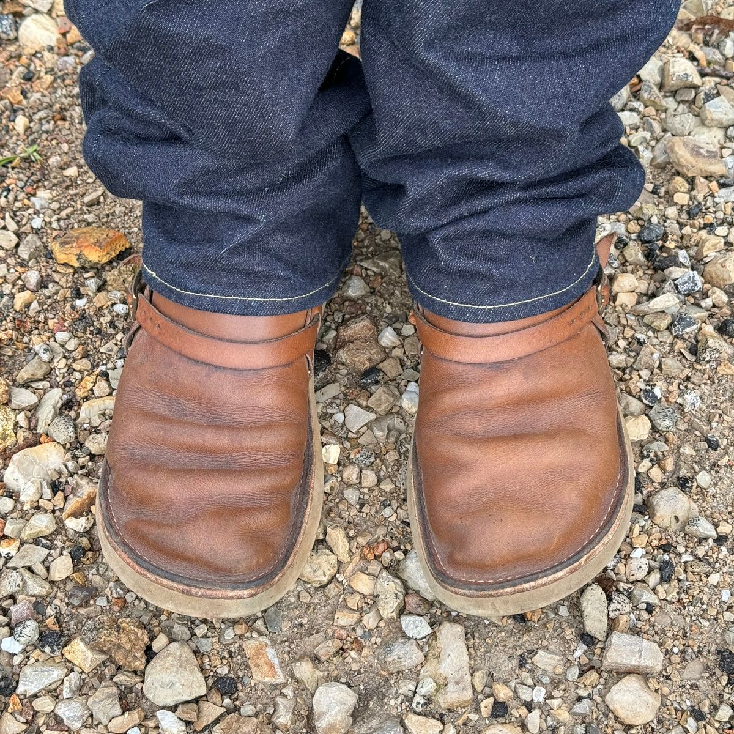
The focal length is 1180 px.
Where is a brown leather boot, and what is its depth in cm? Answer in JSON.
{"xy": [517, 458], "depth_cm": 58.2}
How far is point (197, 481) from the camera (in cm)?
58.0
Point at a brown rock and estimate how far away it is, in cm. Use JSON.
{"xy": [88, 246], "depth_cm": 72.8}
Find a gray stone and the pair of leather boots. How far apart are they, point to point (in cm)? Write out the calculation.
Gray stone: pixel (449, 667), depth ≈ 59.1 cm
Pair of leather boots: pixel (266, 473), depth ≈ 58.8 cm
Gap in the image plane ≈ 13.3 cm
Depth gap = 59.1 - 58.8 = 0.3 cm
Total distance = √(gap in the image plane² + depth gap²) = √(13.3² + 0.3²) = 13.3 cm
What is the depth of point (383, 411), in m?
0.68
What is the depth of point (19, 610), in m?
0.61
